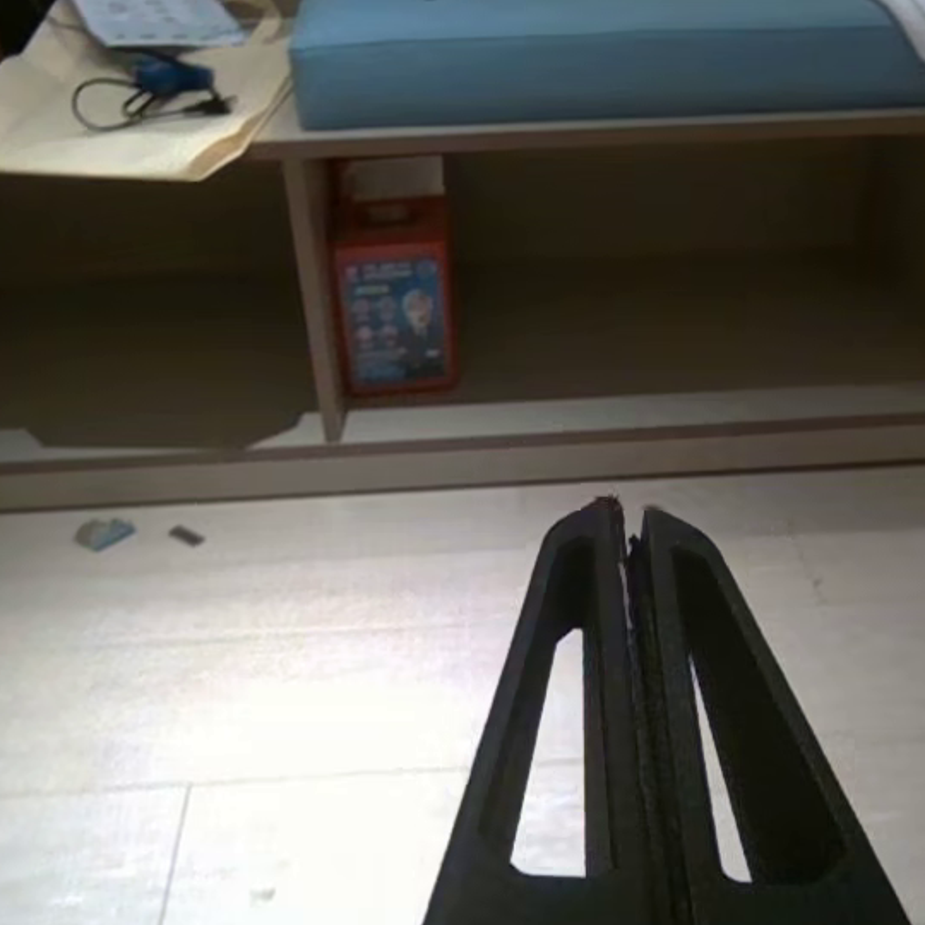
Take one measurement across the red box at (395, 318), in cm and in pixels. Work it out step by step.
Physical size ≈ 22.5 cm
Edge pixels: (388, 201), (400, 393)
Size in the image = √((400 - 388)² + (393 - 201)²) = 192 px
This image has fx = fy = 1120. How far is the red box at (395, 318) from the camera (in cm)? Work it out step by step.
Depth = focal length · physical size / size in the image = 1120 · 22.5 / 192 = 131.2 cm
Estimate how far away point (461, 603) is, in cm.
118.8
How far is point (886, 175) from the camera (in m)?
1.564
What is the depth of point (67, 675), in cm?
111.2
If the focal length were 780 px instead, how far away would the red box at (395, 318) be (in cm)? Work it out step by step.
Depth = focal length · physical size / size in the image = 780 · 22.5 / 192 = 91.4 cm
